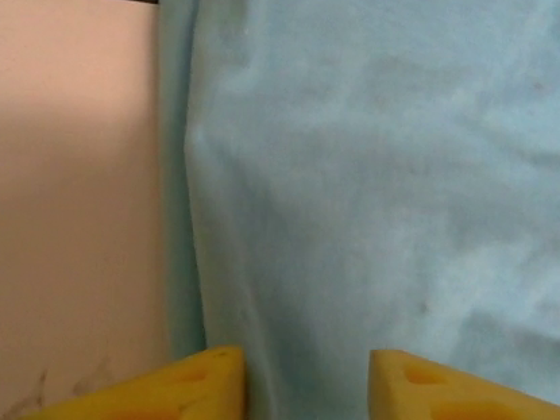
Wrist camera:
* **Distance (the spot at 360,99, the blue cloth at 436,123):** 21 millimetres
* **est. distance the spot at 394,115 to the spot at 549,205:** 49 millimetres
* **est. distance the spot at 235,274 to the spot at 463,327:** 52 millimetres
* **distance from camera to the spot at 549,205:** 133 millimetres
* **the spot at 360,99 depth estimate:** 117 millimetres
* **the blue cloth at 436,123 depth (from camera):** 124 millimetres
